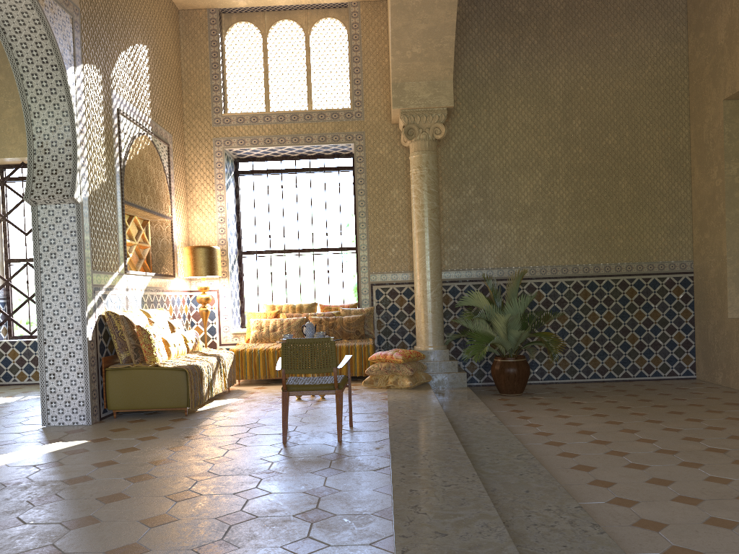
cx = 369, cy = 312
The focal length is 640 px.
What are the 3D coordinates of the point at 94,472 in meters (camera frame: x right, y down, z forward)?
(-2.75, 1.60, 6.38)

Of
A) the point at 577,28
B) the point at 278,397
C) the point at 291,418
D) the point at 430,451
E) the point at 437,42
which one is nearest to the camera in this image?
the point at 430,451

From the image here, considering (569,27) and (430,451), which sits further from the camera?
(569,27)

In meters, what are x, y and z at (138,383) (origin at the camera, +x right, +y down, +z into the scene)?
(-3.36, 1.03, 9.29)

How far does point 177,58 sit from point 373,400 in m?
8.65

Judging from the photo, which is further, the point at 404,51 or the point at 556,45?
the point at 556,45

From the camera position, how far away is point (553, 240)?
13709 millimetres

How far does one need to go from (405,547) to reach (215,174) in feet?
36.8

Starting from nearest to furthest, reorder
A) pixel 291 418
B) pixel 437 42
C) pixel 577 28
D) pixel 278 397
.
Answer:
pixel 291 418, pixel 278 397, pixel 437 42, pixel 577 28

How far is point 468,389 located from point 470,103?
614 cm

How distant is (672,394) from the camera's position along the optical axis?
39.2ft

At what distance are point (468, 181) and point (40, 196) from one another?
837 cm

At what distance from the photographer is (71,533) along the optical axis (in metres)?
4.68

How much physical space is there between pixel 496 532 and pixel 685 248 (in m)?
11.3

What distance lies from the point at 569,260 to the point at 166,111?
8.88 metres

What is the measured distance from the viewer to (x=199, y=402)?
968 cm

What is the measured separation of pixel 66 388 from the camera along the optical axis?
8.94m

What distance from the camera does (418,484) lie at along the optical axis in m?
5.59

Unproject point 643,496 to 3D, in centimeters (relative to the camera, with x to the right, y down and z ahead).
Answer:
(264, 178, 616)

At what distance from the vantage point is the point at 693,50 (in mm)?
13302

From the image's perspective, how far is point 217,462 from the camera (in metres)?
6.63

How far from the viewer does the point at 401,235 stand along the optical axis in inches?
542
